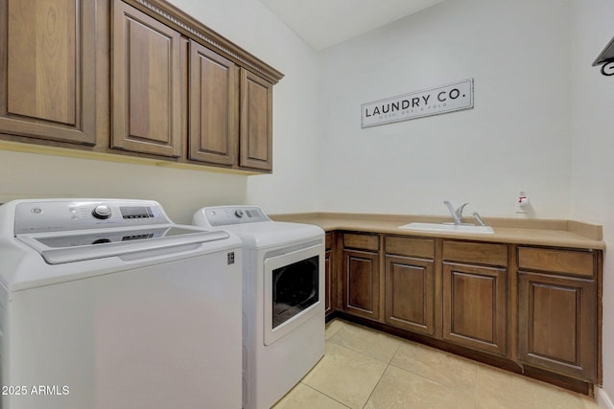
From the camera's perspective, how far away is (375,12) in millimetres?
2506

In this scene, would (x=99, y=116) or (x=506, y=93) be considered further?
(x=506, y=93)

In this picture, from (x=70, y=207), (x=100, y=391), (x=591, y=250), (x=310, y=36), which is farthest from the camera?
(x=310, y=36)

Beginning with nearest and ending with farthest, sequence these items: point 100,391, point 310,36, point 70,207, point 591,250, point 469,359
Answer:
point 100,391, point 70,207, point 591,250, point 469,359, point 310,36

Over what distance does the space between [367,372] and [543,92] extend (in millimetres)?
2458

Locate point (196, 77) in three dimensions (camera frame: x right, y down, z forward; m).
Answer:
(-0.67, -0.77, 1.54)

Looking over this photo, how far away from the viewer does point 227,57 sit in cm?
172

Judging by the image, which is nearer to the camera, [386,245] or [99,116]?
[99,116]

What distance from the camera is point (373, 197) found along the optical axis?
2773 millimetres

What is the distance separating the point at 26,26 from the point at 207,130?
812 millimetres

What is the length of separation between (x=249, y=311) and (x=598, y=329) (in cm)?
191

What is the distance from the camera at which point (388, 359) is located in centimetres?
182

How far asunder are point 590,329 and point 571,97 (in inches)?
62.8

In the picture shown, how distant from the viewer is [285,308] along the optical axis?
150cm

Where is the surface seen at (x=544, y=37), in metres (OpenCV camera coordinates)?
(1.83, -1.29, 1.97)

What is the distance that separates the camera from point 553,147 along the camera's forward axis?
6.40 feet

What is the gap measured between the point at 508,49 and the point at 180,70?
2520mm

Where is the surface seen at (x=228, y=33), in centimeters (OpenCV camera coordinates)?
(-64, -141, 210)

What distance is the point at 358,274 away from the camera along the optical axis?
2227 millimetres

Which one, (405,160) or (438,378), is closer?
(438,378)

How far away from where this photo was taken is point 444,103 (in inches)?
92.7

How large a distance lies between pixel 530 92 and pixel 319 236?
2030 millimetres

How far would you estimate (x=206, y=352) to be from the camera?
1.05m
